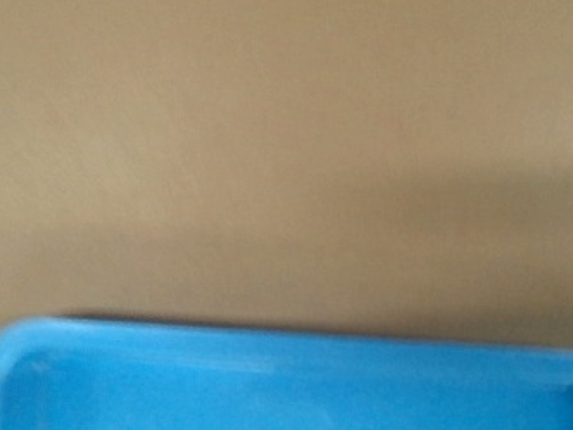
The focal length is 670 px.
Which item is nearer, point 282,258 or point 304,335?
point 304,335

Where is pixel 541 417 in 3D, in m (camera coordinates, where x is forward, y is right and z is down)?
(0.342, 0.133, 0.106)

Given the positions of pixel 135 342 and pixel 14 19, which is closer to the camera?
pixel 135 342

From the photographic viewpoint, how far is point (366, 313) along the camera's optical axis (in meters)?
0.345

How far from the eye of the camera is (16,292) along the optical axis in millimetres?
348

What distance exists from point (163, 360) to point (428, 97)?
0.191 m

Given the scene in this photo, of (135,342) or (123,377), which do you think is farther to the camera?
(123,377)

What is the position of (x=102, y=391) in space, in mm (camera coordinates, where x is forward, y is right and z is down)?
(347, -96, 92)

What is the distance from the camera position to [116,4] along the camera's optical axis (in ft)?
1.119

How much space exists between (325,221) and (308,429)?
0.109 metres

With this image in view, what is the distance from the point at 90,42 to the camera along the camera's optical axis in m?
0.342

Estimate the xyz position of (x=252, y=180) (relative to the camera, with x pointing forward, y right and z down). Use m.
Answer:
(0.343, -0.017, -0.017)

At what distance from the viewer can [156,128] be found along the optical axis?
1.126ft

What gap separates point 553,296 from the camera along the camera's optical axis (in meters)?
0.342

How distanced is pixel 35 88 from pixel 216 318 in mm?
149

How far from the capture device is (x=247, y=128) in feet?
1.123

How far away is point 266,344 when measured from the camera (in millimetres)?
318

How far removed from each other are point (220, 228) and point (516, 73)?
0.559 ft

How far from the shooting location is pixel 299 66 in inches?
13.40

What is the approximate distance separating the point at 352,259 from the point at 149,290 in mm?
106

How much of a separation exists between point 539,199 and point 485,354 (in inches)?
3.41
